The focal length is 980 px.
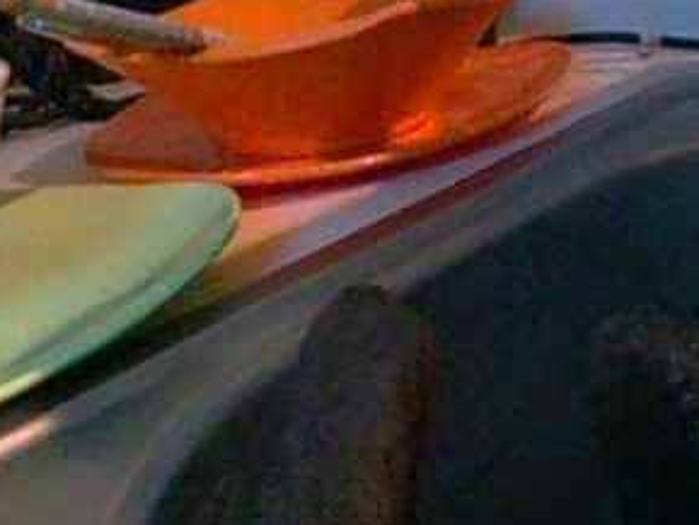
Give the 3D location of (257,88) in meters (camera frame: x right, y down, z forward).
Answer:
(-0.034, -0.066, 0.371)

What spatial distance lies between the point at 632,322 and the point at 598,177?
269mm

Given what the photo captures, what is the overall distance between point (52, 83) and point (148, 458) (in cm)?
43.8

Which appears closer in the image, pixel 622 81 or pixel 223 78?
pixel 223 78

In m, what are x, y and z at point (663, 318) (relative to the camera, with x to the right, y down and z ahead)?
(0.031, 0.006, 0.094)

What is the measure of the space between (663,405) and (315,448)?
0.102 feet

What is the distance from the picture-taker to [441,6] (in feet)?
1.17

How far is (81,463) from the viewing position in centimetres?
21.6

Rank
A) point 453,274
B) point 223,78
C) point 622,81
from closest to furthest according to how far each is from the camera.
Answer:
point 453,274 → point 223,78 → point 622,81

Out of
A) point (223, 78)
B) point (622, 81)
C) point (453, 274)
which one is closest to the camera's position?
point (453, 274)

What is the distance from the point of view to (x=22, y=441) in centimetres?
22.8

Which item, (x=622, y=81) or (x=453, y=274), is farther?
(x=622, y=81)

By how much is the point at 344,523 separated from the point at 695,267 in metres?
0.33

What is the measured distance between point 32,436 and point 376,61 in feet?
0.65

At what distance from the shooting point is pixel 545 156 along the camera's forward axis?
1.234 ft

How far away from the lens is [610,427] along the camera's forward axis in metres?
0.10

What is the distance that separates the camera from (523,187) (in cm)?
34.9

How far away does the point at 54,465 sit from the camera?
0.711 ft

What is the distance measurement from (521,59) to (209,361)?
9.45 inches

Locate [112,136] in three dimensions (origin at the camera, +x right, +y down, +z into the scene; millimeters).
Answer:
(-113, -61, 483)

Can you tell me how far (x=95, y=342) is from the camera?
24.7cm

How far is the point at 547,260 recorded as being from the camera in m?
0.33
